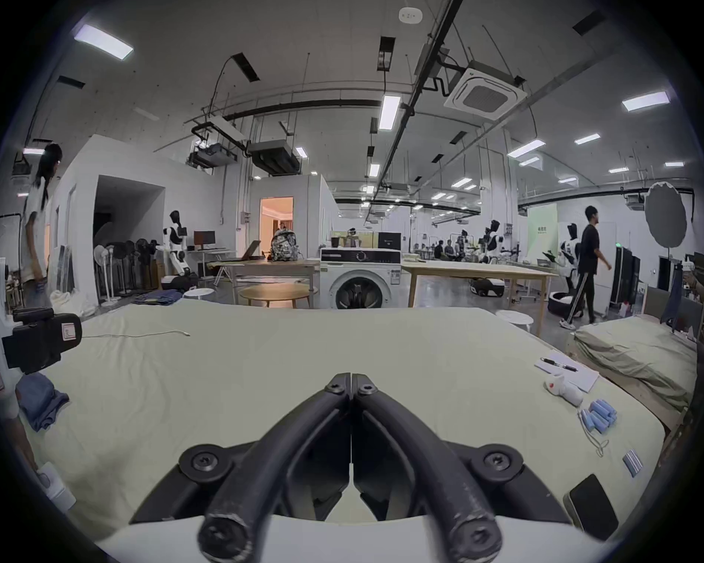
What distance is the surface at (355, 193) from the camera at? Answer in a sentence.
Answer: The picture puts the surface at (355, 193) at a depth of 813.6 cm.
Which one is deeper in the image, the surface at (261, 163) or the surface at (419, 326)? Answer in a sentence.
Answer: Given the surface at (419, 326) and the surface at (261, 163), the farther one from the lens is the surface at (261, 163).
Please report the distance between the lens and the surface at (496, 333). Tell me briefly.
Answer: The scene depth at the surface at (496, 333) is 70.3 cm.
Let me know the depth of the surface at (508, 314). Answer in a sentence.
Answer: In this image, the depth of the surface at (508, 314) is roughly 131.1 cm.
